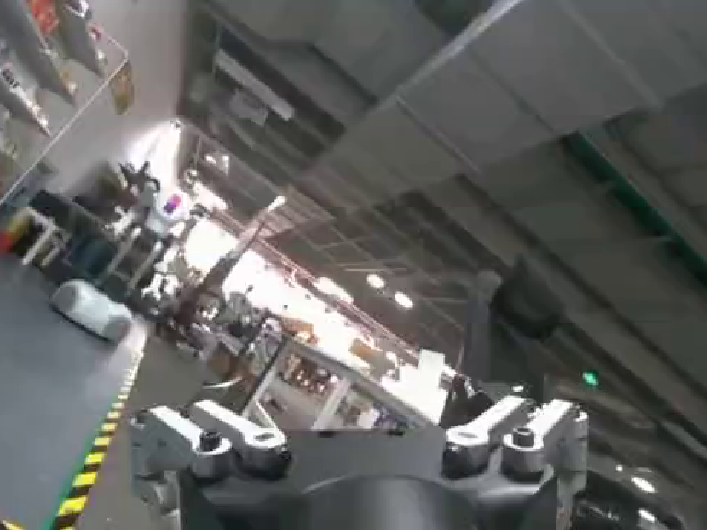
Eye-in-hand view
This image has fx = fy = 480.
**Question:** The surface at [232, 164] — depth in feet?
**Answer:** 26.3

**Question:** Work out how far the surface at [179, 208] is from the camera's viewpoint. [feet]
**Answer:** 12.8

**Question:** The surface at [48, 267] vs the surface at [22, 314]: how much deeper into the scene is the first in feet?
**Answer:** 6.6

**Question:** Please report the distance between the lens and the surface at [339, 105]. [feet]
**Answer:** 17.6

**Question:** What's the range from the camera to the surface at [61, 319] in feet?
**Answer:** 12.1

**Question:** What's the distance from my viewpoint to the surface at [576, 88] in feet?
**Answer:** 9.6

